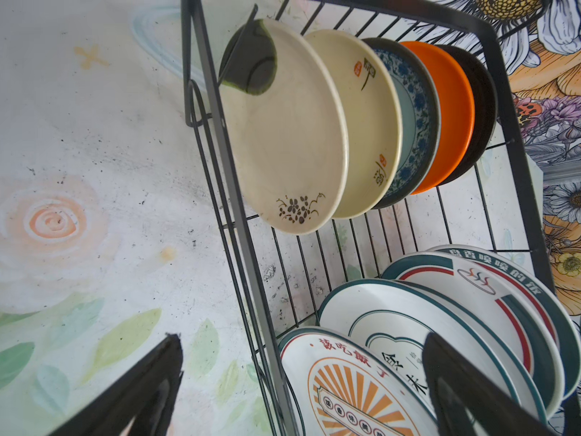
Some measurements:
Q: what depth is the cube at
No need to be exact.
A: I can't tell, because I don't see any cube.
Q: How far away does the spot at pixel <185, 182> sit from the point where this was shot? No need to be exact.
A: About 24 cm.
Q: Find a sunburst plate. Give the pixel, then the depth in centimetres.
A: <353, 392>, 19 cm
